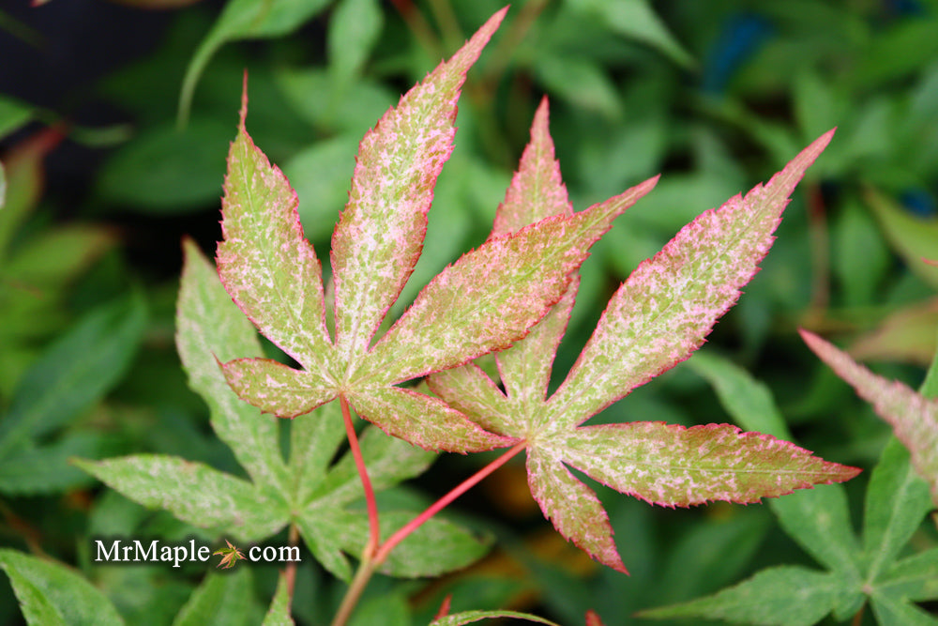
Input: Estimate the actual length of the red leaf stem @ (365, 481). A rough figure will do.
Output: 23 millimetres
